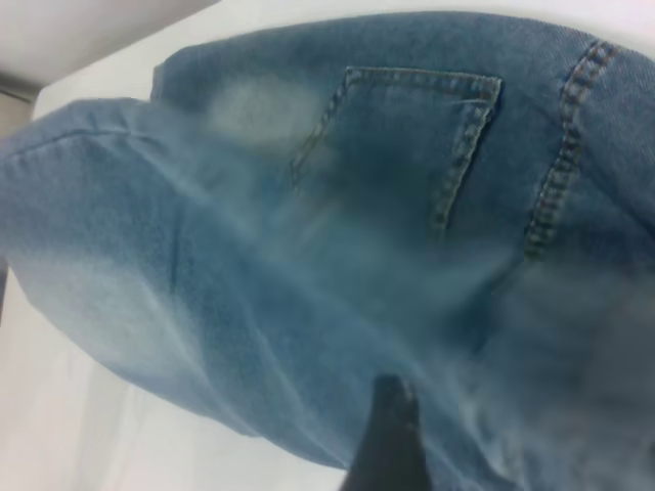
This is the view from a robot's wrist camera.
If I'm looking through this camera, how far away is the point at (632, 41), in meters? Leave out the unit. 0.243
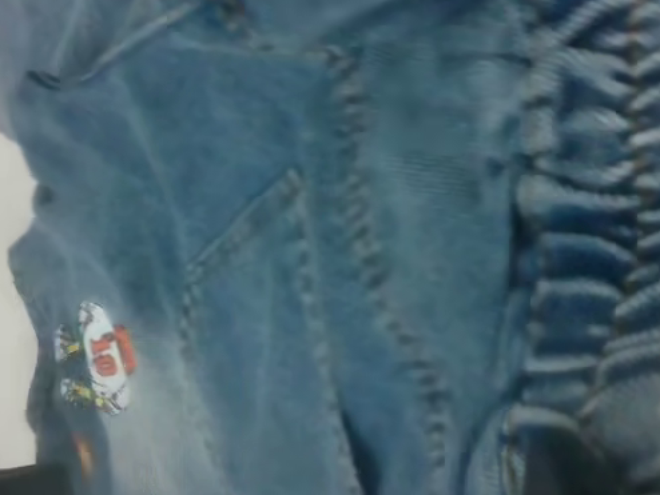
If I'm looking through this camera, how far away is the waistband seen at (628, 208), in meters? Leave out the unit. 0.145
